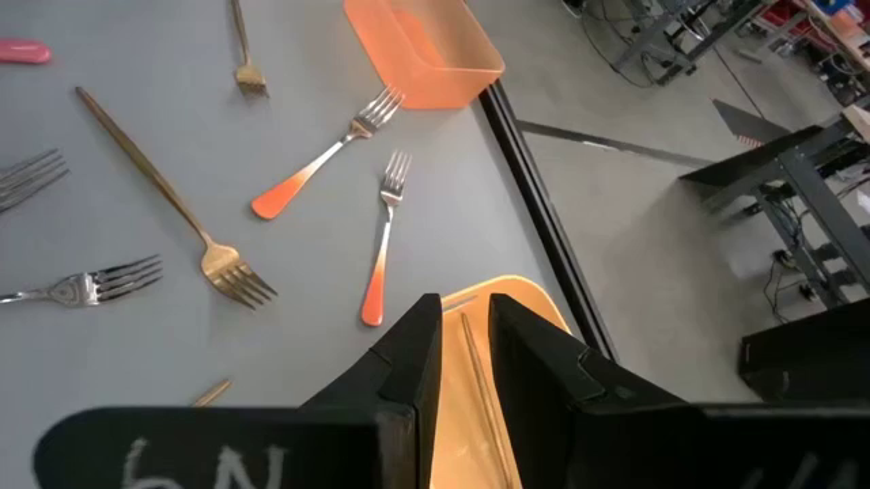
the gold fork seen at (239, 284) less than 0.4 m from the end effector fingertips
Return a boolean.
True
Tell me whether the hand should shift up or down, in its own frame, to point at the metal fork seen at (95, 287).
Go down.
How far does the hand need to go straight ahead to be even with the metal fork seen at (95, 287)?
Looks like 0.140 m.
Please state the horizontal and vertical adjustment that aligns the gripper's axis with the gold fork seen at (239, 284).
Shift 0.144 m left and 0.081 m down.
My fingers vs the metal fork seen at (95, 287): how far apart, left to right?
I'd say 0.214 m left.
